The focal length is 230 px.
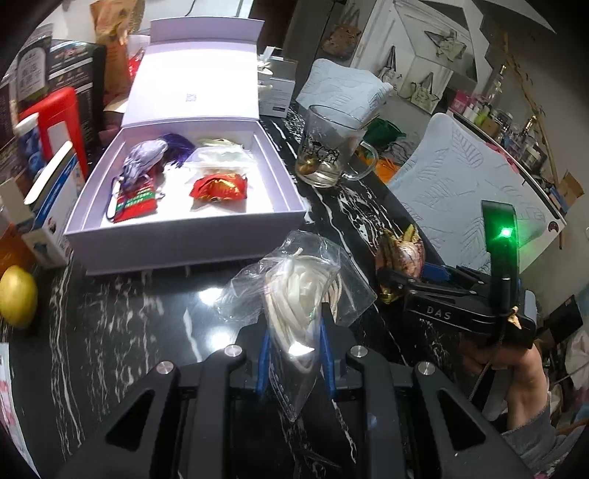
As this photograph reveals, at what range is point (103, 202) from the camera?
0.193m

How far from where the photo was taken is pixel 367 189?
376 millimetres

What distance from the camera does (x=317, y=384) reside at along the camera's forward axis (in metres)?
0.158

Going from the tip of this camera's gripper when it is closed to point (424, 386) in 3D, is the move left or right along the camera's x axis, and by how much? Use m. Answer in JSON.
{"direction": "right", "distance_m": 0.044}

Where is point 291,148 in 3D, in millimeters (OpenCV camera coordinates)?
(-4, -191, 401)

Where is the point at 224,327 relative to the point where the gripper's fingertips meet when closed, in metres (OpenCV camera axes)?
(-0.055, 0.029, 0.041)

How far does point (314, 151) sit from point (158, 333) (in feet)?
0.914

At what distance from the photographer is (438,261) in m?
0.310

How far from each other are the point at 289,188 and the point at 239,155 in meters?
0.100

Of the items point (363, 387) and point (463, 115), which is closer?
point (363, 387)

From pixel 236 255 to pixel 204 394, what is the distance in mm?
163

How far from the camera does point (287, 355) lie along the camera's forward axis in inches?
4.04

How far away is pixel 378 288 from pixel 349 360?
0.180 m

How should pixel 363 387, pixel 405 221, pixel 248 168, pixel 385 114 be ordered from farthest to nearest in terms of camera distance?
1. pixel 385 114
2. pixel 405 221
3. pixel 248 168
4. pixel 363 387

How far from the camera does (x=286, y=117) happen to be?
525mm

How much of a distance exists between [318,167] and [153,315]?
0.273 metres

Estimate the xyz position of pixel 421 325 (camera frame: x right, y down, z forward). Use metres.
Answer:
(0.148, 0.088, 0.219)

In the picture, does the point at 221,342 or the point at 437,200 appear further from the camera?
the point at 437,200

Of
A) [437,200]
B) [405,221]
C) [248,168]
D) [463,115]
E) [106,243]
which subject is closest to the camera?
[106,243]

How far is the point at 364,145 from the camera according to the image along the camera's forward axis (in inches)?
11.24

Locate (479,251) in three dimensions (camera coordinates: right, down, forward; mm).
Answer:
(460, 6, 417)

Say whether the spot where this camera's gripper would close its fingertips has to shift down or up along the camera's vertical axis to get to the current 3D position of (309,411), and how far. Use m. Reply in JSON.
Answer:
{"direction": "down", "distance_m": 0.091}

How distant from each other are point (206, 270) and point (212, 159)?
5.87 inches

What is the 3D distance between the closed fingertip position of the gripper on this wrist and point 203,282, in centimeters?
10.1

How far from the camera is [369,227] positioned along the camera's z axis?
30.6cm

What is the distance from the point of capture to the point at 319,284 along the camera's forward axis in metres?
0.122

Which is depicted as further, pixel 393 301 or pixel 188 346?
pixel 393 301
